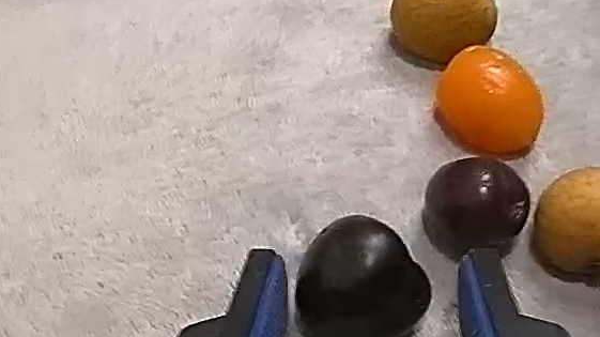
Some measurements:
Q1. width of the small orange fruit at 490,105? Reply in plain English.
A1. Somewhere near 2.9 centimetres.

